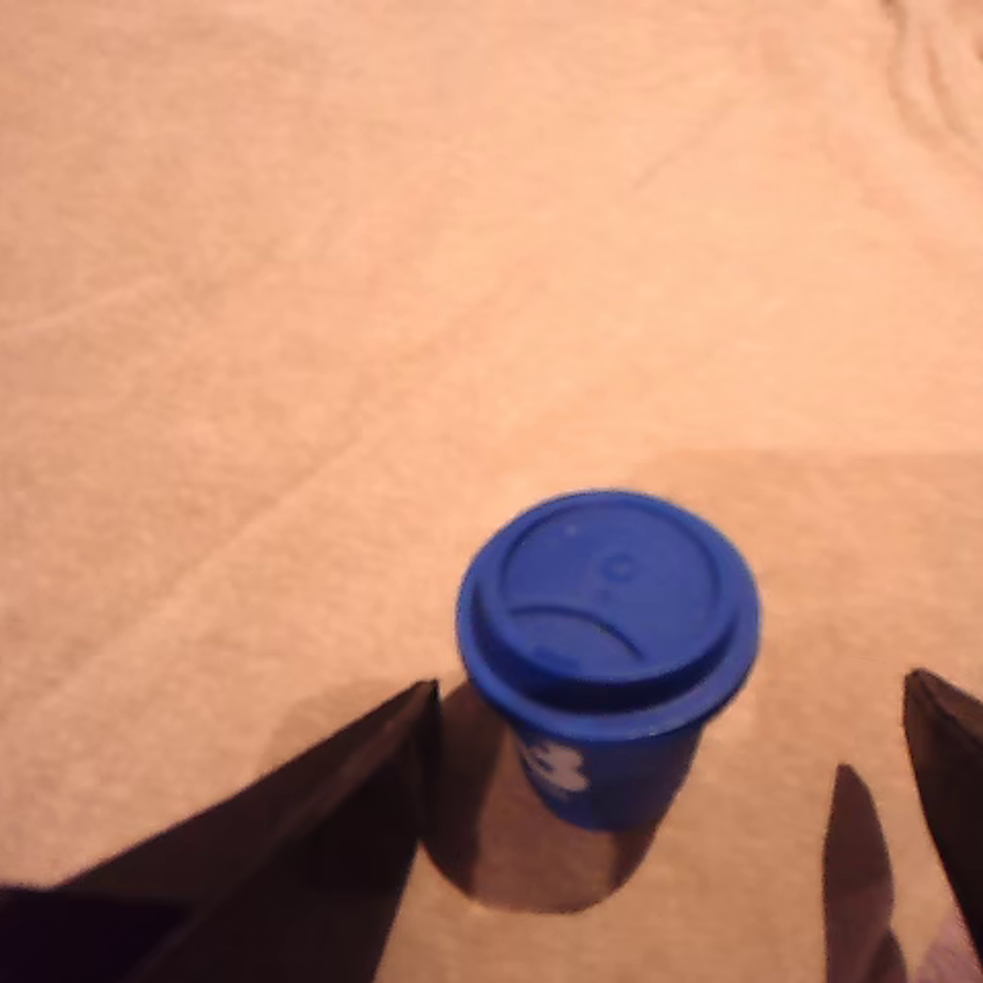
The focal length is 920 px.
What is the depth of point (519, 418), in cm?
17.0
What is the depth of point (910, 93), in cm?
25.3
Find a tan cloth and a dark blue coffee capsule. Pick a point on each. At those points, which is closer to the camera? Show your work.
Tan cloth: at (484, 269), depth: about 19.1 cm
Dark blue coffee capsule: at (609, 646), depth: about 9.8 cm
Depths: 9.8 < 19.1
Answer: dark blue coffee capsule
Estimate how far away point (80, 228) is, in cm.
17.7
